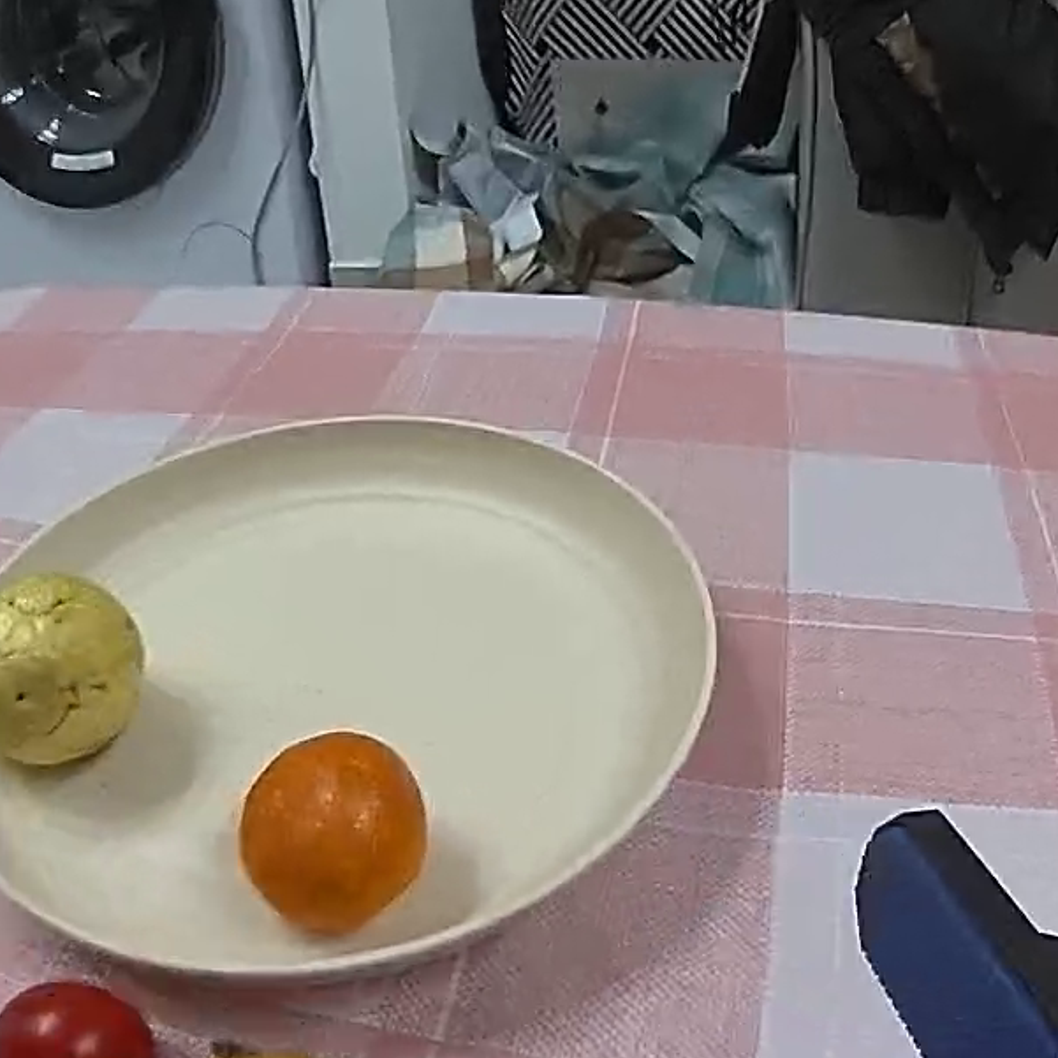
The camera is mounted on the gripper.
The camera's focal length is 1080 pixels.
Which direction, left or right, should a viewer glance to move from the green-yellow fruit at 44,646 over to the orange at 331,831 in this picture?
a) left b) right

b

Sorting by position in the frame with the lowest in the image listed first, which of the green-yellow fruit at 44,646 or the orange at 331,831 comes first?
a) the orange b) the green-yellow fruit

a

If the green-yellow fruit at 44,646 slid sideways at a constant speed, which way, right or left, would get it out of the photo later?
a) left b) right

b

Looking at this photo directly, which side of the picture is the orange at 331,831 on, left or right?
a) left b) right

a

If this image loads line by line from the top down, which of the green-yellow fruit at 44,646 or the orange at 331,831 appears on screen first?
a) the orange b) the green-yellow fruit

b

